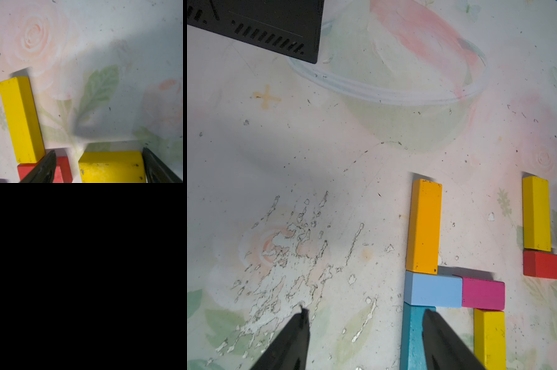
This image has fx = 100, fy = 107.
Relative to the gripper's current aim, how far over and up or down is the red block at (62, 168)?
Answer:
left by 3.5 centimetres, down by 2.5 centimetres
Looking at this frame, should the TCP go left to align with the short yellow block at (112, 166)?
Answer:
no
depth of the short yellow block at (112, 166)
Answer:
approximately 8.9 centimetres
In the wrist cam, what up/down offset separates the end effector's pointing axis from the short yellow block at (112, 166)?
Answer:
down by 0.4 centimetres
